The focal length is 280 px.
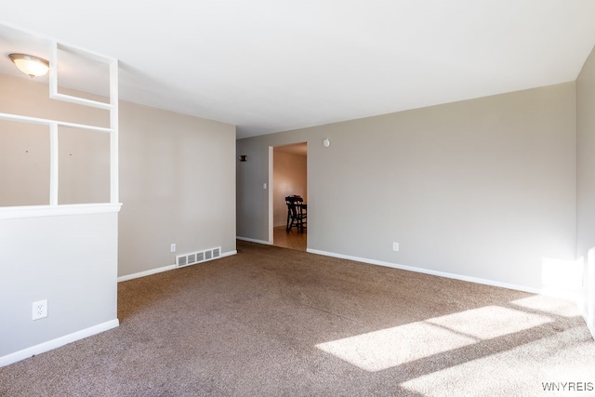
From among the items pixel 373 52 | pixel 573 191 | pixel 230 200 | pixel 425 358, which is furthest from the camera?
pixel 230 200

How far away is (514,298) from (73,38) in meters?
4.61

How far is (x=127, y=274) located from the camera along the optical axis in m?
3.55

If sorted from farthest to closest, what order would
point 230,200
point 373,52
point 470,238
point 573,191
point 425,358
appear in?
point 230,200, point 470,238, point 573,191, point 373,52, point 425,358

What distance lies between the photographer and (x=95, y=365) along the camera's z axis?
1832 millimetres

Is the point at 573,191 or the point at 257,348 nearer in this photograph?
the point at 257,348

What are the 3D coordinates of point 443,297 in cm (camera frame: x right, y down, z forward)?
(156, 105, 299)

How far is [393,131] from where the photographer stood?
410cm

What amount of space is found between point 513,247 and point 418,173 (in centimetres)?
139

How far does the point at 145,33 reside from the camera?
205 centimetres

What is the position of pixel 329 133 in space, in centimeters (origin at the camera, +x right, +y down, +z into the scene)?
(54, -110, 477)

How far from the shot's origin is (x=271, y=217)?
579 centimetres

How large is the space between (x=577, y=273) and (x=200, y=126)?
4.95m

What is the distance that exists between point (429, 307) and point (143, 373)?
8.01ft

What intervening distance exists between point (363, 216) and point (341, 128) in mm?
1469

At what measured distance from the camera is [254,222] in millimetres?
5977

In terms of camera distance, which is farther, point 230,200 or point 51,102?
point 230,200

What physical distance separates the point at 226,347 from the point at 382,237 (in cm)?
287

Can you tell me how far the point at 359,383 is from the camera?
165 centimetres

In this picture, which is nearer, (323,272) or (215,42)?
(215,42)

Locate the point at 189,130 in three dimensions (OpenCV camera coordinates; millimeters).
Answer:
(-1638, -1027, 4262)

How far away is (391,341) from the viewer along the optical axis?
6.93 feet

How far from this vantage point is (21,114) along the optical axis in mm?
2809
